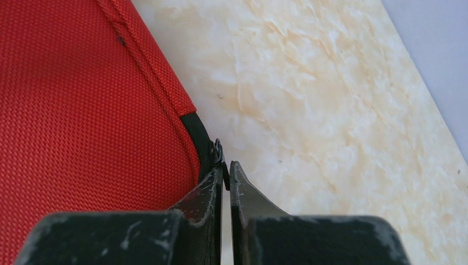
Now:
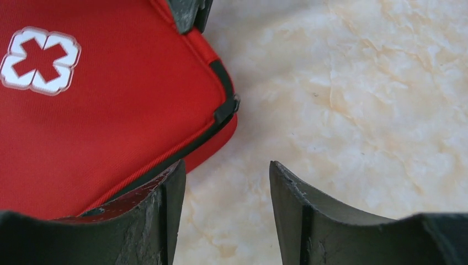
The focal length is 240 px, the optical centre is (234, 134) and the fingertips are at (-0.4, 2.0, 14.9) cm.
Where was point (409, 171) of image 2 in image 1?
[324, 172]
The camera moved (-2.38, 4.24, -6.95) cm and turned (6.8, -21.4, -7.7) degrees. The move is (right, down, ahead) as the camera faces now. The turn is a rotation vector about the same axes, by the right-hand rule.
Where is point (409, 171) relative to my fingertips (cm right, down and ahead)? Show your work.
In image 1: (324, 172)
Lens distortion: small
Corrected for the turn = (324, 172) rotated by (-6.8, 21.4, 7.7) degrees = (445, 239)
Parallax in y = 239 - 171 = 68 px
Pixels from centre = 239 - 134 = 105 px
Depth = (focal length * move down - pixels from centre * move ahead) / parallax = (240 * 4.24 - 105 * (-6.95)) / 68 = (1017.6 - (-729.75)) / 68 = 1747.35 / 68 = 25.7 cm
Right of the camera ~ 19.1 cm
Down from the camera ~ 4.1 cm
Offset = (right, down, depth) - fingertips = (19.1, 4.1, 25.7) - (-0.4, 2.0, 14.9) = (19.5, 2.1, 10.8) cm
Is that point where the fingertips would close? no
